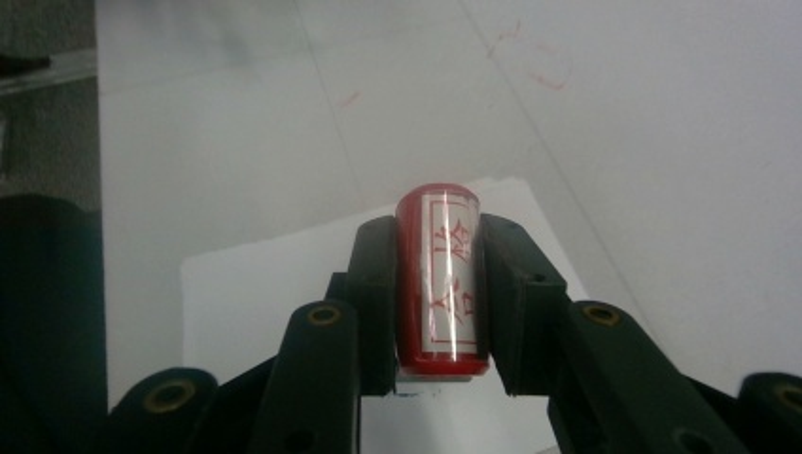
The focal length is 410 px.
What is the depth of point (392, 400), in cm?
14.4
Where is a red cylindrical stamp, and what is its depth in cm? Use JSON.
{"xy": [441, 335], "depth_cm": 8.3}
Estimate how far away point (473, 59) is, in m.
0.219
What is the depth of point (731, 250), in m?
0.175
